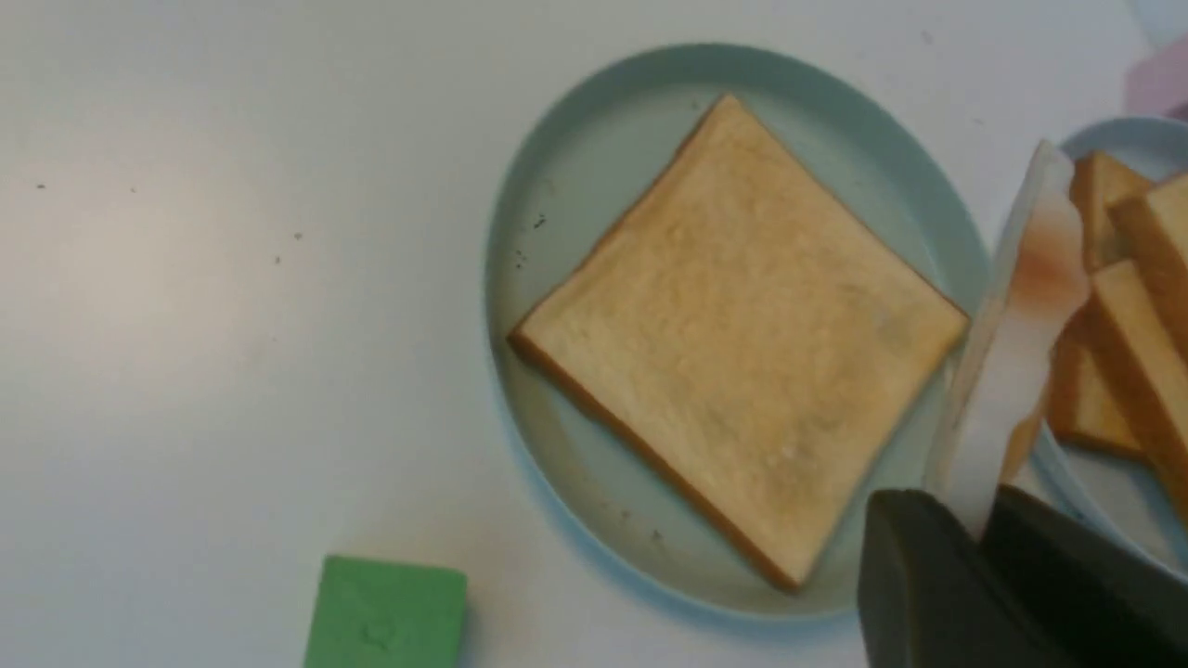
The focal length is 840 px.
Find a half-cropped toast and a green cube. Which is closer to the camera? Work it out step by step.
Half-cropped toast: pixel (744, 335), depth: about 26.4 cm
Green cube: pixel (390, 610), depth: about 20.1 cm
Depths: 20.1 < 26.4
Answer: green cube
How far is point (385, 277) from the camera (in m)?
0.256
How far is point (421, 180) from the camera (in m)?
0.268
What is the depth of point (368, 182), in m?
0.262
